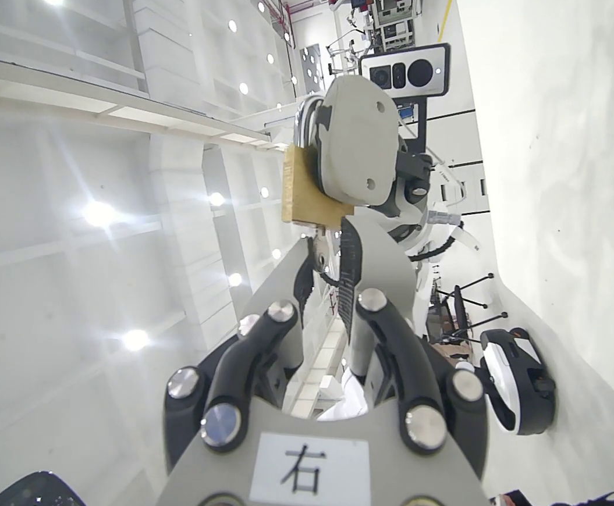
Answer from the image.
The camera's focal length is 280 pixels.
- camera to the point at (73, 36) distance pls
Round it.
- The point at (73, 36) sits about 264 cm away.
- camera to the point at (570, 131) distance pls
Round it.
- The point at (570, 131) sits about 23 cm away.
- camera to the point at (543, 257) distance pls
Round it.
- The point at (543, 257) sits about 34 cm away.
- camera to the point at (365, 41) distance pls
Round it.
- The point at (365, 41) sits about 497 cm away.
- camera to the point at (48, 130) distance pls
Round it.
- The point at (48, 130) sits about 245 cm away.
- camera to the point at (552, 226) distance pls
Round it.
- The point at (552, 226) sits about 31 cm away.
